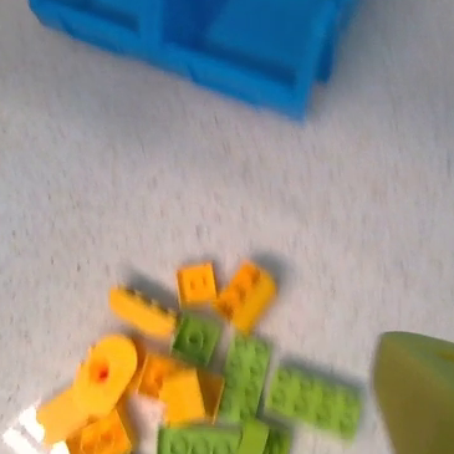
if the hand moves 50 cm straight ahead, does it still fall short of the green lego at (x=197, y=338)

no

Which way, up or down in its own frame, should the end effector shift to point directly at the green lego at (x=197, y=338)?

down

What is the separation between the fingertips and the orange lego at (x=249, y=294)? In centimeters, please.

29.0 cm

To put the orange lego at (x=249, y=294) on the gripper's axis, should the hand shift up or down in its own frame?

down

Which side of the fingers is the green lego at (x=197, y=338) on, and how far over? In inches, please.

right 0.7 in

